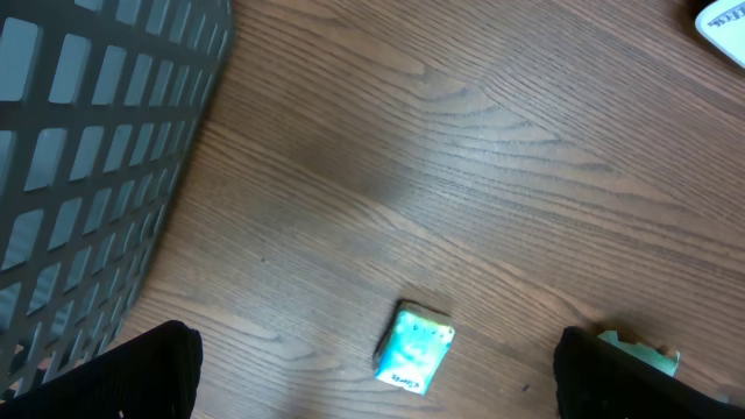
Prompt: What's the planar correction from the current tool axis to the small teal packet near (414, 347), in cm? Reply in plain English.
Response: The alignment correction needed for the small teal packet near (414, 347) in the tool frame is 3.7cm to the right and 18.7cm down.

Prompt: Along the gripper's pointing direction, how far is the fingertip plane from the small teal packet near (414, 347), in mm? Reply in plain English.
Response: Moving straight along its axis, the tool tip reaches the level of the small teal packet near (414, 347) after 179mm.

